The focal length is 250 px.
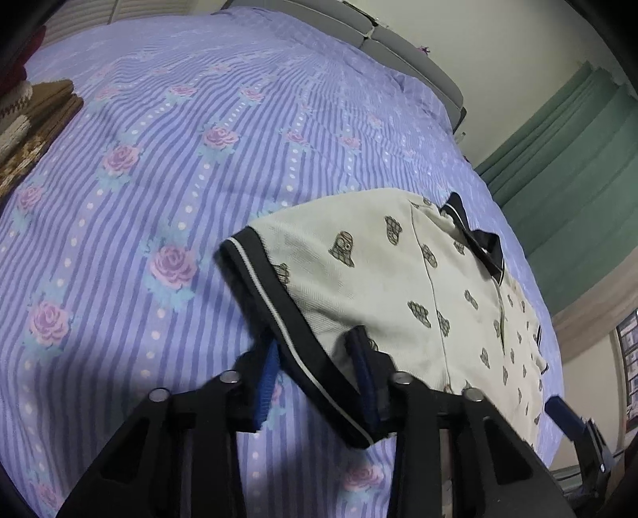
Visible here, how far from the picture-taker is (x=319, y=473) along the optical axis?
0.273 feet

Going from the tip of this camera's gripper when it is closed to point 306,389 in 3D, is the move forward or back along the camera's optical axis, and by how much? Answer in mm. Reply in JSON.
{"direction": "back", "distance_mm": 33}

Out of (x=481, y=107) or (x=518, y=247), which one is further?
(x=481, y=107)

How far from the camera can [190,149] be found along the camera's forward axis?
0.393ft

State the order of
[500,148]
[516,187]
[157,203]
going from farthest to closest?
[500,148] → [516,187] → [157,203]

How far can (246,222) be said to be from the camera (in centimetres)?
12.0

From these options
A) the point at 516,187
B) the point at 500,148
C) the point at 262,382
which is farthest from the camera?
the point at 500,148

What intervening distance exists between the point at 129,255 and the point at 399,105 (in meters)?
0.827

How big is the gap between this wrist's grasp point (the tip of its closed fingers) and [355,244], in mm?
56

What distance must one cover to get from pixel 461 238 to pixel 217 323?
0.809 feet

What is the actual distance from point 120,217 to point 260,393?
98 mm

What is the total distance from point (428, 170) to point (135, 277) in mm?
364

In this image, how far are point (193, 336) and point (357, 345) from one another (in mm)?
67

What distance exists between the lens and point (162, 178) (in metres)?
0.104

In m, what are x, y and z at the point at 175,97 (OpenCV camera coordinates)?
(-0.109, -0.135, 0.132)

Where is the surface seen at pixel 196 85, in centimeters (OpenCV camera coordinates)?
(-10.6, -16.5, 15.2)

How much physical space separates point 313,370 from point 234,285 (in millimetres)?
50

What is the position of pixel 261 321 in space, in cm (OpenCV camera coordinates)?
(-2.4, 2.2, 10.3)

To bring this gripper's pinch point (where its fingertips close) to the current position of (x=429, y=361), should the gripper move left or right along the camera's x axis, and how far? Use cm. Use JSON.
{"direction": "right", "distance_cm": 6.5}

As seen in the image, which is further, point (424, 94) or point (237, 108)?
point (424, 94)

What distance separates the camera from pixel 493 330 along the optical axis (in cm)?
19.4

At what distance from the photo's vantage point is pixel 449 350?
0.137 m

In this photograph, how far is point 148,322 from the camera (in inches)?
3.08

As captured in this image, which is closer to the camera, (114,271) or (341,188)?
(114,271)

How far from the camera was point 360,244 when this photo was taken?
142 mm

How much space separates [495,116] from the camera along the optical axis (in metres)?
1.437

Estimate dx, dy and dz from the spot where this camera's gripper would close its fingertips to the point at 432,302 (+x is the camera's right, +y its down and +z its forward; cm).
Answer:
(8.0, -1.3, 2.3)
